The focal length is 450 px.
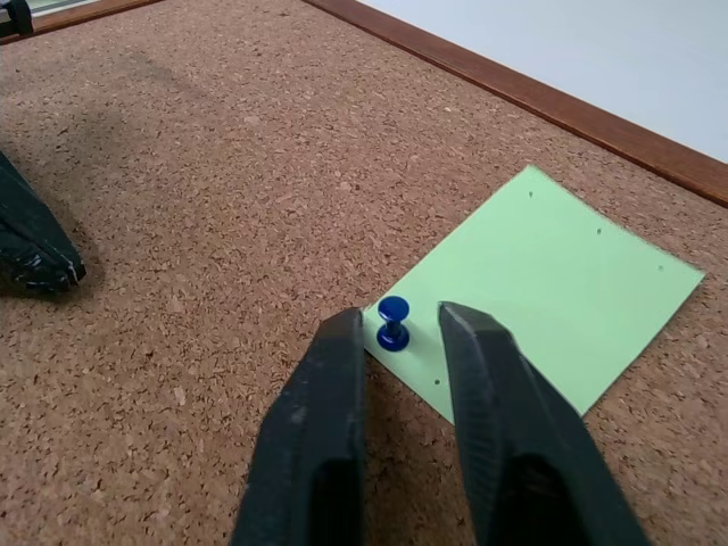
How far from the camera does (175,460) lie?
8.8cm

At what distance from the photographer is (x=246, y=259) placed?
0.122 meters

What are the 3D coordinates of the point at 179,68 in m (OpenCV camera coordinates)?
(-0.079, -0.090, 0.196)

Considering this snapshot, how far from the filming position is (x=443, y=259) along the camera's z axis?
0.393 feet

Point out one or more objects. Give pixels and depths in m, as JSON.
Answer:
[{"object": "green note", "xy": [547, 279], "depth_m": 0.115}, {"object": "blue pushpin", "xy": [394, 324], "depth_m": 0.099}]

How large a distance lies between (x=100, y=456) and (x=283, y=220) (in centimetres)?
7.4

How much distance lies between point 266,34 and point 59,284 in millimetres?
161

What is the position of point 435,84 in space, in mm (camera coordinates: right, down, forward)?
(30, -76, 180)

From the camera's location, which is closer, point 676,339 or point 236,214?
point 676,339

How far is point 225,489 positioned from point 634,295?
104 millimetres

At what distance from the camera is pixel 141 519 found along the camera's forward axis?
0.082 m

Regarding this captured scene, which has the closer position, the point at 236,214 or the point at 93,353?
the point at 93,353

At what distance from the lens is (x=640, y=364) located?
0.099 metres

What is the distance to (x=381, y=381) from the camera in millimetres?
98

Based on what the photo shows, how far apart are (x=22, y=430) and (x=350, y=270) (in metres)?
0.081

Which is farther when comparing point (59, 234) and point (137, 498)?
point (59, 234)

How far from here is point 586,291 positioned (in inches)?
4.40

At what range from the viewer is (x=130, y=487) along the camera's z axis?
3.36 inches
